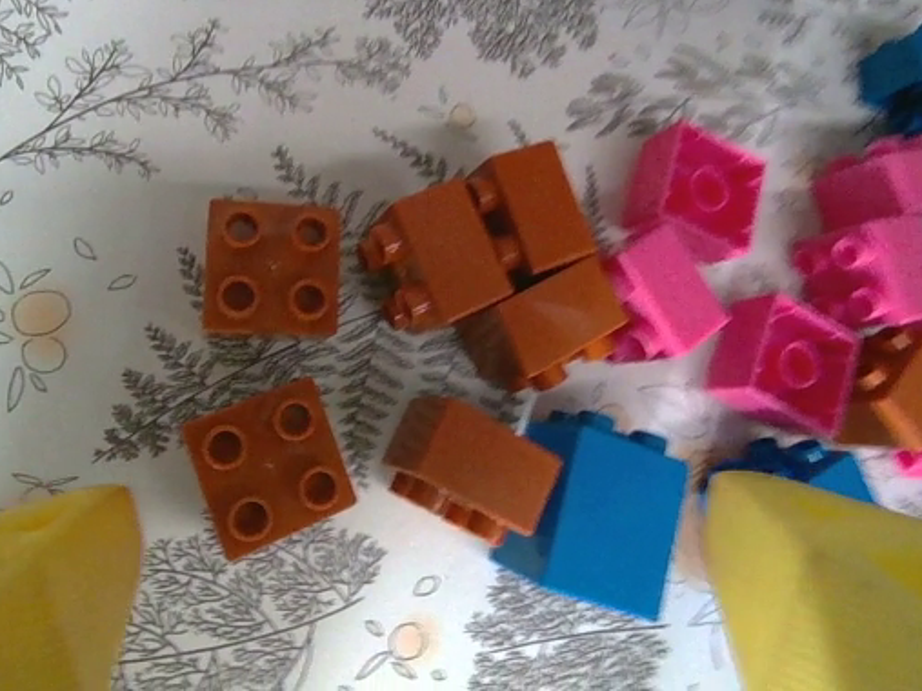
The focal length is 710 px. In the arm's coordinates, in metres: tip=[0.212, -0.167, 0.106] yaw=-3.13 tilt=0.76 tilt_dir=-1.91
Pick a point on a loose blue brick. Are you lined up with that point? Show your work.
Loose blue brick: at (602, 510)
Going straight down, the gripper lands at: (324, 484)
Gap right in the picture ≈ 0.066 m
Gap up in the picture ≈ -0.008 m
Picture right, in the arm's axes = (cos(yaw), sin(yaw)) = (cos(-3.13), sin(-3.13)) = (-1.000, -0.012)
Picture up, in the arm's axes = (-sin(yaw), cos(yaw)) = (0.012, -1.000)
Move = gap right × picture right + gap up × picture up = 0.066 × (-1.000, -0.012) + (-0.008) × (0.012, -1.000) = (-0.066, 0.007) m
Target = tip + move = (0.212, -0.167) + (-0.066, 0.007) = (0.146, -0.160) m
Distance to move = √((-0.066)² + 0.007²) = 0.066 m
Lined up (within 0.02 m)? 0.066 ≥ 0.02, so no
